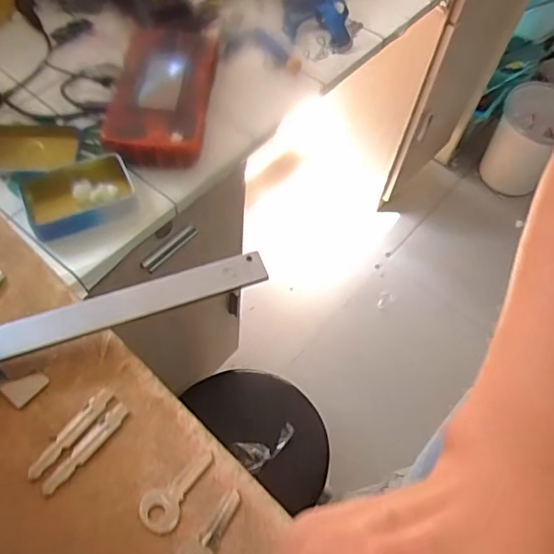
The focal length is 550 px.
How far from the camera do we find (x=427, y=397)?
123.8 cm

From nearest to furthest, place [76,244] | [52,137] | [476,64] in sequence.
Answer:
[76,244], [52,137], [476,64]

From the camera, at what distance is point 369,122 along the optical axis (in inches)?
51.52

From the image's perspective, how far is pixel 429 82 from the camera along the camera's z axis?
3.490 ft

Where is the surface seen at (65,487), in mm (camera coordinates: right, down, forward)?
(-97, 97, 246)

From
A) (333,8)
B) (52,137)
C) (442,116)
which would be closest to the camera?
(52,137)

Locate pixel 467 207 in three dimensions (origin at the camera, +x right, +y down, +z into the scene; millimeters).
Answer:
(514, -187, 1507)

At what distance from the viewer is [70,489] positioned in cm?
24.6

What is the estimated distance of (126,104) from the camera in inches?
21.89

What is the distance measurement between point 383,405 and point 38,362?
103.4 centimetres

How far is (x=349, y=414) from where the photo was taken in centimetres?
118.8

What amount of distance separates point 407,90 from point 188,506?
46.27 inches

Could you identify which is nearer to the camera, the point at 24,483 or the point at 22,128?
the point at 24,483

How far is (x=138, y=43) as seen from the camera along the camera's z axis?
1.962ft

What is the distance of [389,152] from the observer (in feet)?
4.467

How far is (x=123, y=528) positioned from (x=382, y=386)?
1050 mm

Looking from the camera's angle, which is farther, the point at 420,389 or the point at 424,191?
the point at 424,191

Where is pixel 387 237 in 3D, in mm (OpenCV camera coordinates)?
(293, -103, 1466)

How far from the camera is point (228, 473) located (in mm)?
258

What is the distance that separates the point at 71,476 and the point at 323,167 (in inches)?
48.27

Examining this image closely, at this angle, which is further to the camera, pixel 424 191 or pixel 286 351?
pixel 424 191

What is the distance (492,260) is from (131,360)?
131.9 cm

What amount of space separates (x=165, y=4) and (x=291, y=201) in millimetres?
846
